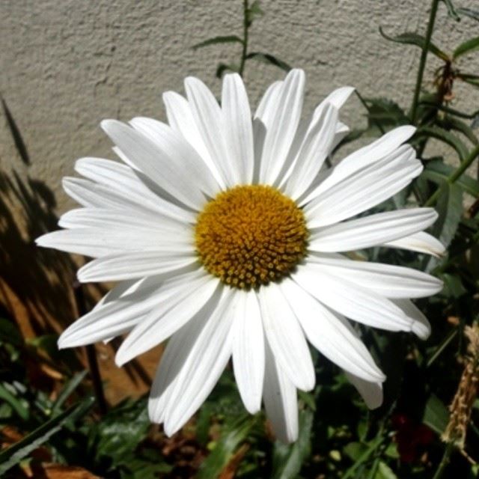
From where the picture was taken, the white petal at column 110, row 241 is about 28.9 cm away.
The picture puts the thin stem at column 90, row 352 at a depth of 42.3 cm.
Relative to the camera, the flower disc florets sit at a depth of 29.8 cm.
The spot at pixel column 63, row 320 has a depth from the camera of 50.0 cm.
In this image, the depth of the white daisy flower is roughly 29.8 cm.
